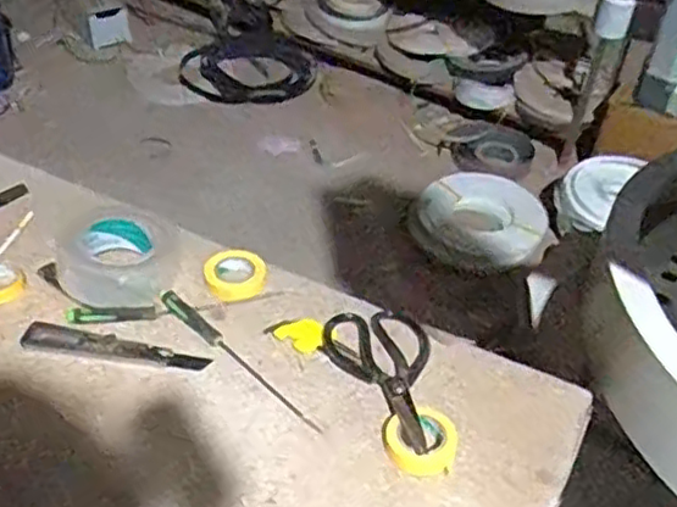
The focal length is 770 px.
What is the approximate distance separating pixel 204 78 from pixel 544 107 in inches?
48.70

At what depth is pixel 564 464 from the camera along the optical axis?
26.66 inches

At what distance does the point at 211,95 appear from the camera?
2817 millimetres

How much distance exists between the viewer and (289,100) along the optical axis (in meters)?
2.82

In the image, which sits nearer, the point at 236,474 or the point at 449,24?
the point at 236,474

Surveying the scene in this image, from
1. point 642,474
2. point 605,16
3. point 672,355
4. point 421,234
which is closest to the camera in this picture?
point 605,16

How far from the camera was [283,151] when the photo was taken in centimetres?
271.1

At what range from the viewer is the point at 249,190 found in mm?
2650

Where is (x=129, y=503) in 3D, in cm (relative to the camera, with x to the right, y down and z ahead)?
(-17.7, 21.2, 65.2)

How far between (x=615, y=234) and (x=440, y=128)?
1.99 meters

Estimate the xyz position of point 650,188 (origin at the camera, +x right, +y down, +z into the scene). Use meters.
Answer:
(0.357, -0.075, 0.877)

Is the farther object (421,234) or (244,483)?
(421,234)

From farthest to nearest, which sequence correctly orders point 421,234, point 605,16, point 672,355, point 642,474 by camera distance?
point 421,234, point 642,474, point 672,355, point 605,16

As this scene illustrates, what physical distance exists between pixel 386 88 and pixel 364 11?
28.8 cm

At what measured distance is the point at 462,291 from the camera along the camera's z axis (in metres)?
2.35

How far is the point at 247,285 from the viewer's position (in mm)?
836

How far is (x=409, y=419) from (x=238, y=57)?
2.40m

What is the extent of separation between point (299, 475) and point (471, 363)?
21.3 cm

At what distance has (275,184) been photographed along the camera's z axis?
2669mm

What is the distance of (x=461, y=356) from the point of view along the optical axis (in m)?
0.78

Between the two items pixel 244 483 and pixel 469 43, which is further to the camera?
pixel 469 43

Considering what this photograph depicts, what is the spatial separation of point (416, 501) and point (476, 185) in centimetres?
182.3

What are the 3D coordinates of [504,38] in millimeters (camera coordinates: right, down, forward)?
(590, -765, 2730)
